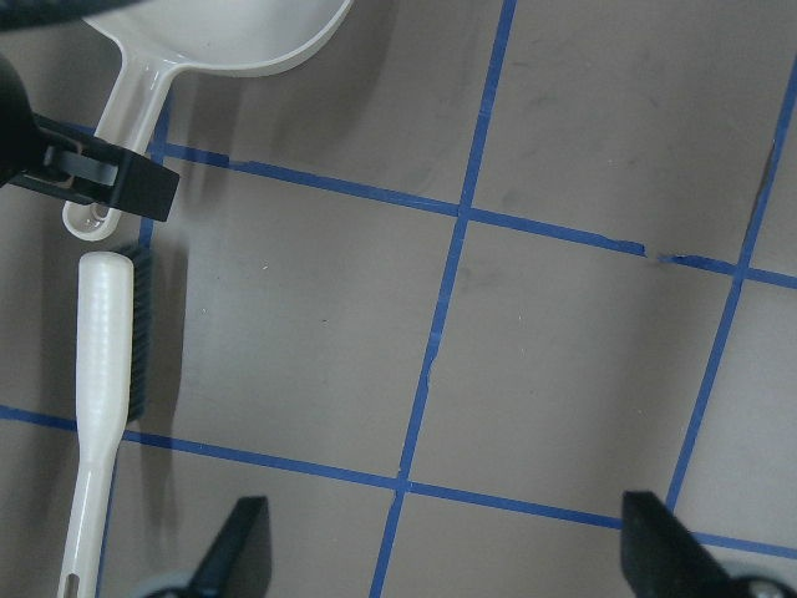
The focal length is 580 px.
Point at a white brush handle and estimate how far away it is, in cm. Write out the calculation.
Pixel: (106, 273)
Endpoints: (78, 424), (123, 427)
Apparent size = sqrt((123 - 78)**2 + (427 - 424)**2) = 45 px
Real size ~ 3.1 cm
Depth = focal length * real size / apparent size = 580 * 3.1 / 45 = 40.0 cm
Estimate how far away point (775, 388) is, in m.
0.494
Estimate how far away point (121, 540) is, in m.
0.498
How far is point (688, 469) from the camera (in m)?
0.503
